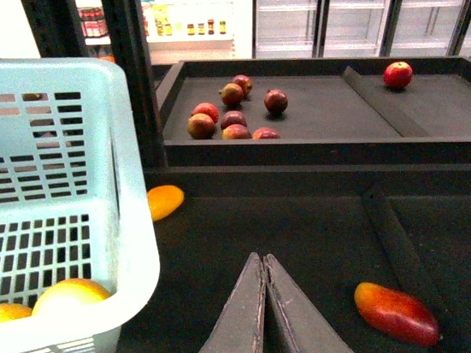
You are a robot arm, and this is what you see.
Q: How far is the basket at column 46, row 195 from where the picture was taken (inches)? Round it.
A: 17 in
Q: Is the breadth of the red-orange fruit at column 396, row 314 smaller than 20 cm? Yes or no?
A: Yes
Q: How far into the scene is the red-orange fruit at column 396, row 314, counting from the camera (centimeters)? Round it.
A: 48 cm
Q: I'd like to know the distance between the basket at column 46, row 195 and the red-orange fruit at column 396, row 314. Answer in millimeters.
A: 500 mm
